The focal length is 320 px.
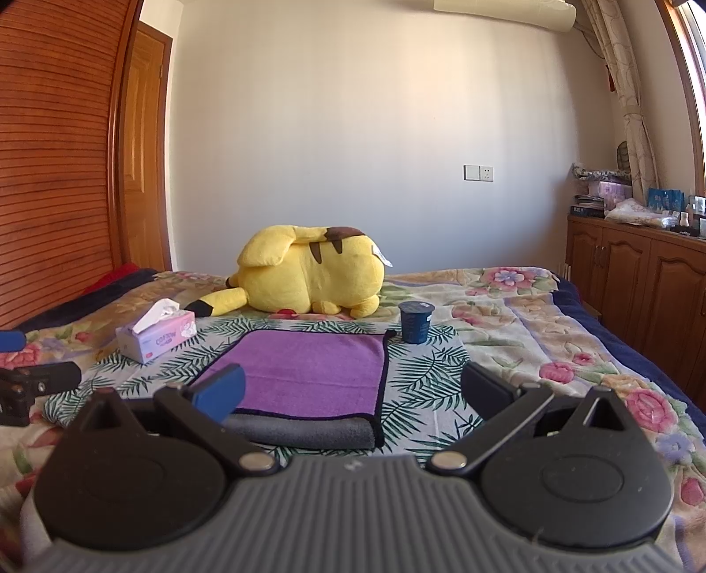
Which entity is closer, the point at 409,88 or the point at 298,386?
the point at 298,386

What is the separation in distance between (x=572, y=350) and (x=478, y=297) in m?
0.359

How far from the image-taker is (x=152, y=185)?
1.652m

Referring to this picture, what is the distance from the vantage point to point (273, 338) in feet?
1.992

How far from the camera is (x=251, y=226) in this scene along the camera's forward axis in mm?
1828

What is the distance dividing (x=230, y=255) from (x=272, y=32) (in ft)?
4.703

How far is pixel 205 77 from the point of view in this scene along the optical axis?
158.5 cm

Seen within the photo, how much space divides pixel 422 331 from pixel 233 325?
396 millimetres

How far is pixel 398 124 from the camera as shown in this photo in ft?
5.193

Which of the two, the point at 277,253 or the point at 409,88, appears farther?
the point at 409,88

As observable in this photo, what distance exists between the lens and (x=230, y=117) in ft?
5.414

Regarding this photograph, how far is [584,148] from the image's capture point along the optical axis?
1.449 metres

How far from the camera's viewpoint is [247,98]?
1.610 metres

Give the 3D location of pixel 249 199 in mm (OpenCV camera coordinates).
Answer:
(-614, -517, 1784)

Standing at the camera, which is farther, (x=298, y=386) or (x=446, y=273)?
(x=446, y=273)

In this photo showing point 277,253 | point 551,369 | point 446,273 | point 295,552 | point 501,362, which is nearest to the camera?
point 295,552

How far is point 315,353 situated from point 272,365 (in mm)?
80

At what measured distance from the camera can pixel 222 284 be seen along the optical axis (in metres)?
1.022

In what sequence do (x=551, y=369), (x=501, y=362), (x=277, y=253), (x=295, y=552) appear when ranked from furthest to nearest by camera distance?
(x=277, y=253) > (x=501, y=362) > (x=551, y=369) > (x=295, y=552)

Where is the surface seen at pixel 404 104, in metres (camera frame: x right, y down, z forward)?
(0.269, -0.994, 1.547)

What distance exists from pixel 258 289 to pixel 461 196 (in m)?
1.293

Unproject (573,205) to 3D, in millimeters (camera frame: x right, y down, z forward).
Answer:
(1271, -488, 1550)

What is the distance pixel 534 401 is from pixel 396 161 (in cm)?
172.9
